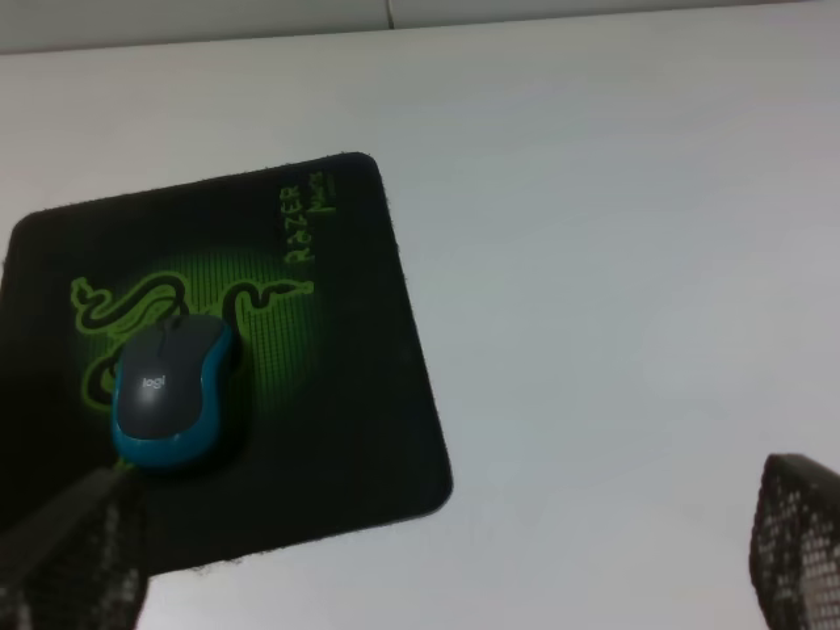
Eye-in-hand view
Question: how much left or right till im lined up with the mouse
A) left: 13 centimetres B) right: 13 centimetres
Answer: A)

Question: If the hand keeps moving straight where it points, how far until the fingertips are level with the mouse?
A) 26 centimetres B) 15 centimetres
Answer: A)

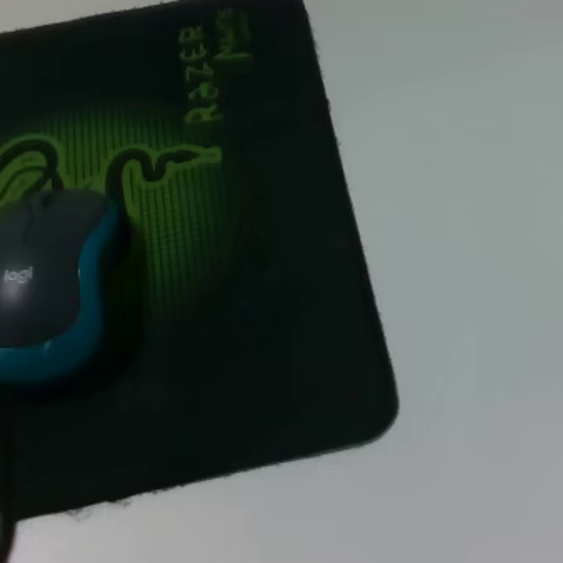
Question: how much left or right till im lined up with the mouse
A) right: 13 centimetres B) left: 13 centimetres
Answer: B)

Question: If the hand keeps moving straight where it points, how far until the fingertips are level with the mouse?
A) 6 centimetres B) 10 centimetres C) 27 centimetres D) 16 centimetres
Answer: C)

